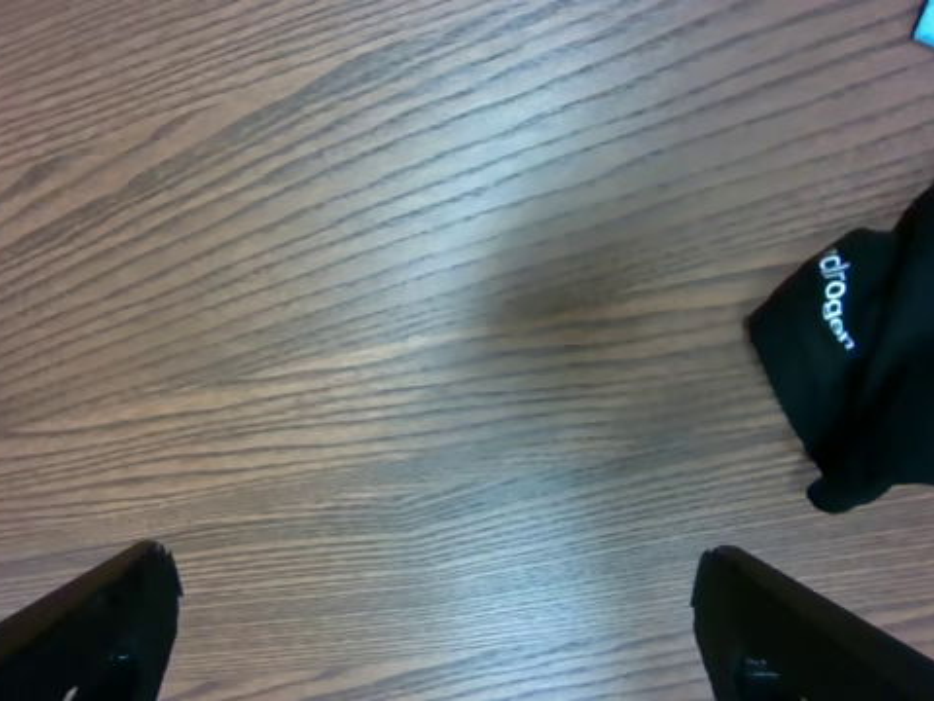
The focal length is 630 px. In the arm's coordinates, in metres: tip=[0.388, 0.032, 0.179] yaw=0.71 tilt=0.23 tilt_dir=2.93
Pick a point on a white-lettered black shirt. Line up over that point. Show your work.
White-lettered black shirt: at (927, 370)
Going straight down, the gripper lands at: (497, 324)
Gap right in the picture ≈ 0.154 m
Gap up in the picture ≈ -0.005 m
Picture right, in the arm's axes = (cos(yaw), sin(yaw)) = (cos(0.71), sin(0.71)) = (0.758, 0.652)
Picture up, in the arm's axes = (-sin(yaw), cos(yaw)) = (-0.652, 0.758)
Move = gap right · picture right + gap up · picture up = 0.154 · (0.758, 0.652) + (-0.005) · (-0.652, 0.758) = (0.120, 0.097) m
Target = tip + move = (0.388, 0.032) + (0.120, 0.097) = (0.508, 0.129) m
Length of the move = √(0.120² + 0.097²) = 0.154 m
Lined up before moving (within 0.02 m)? 0.154 ≥ 0.02, so no
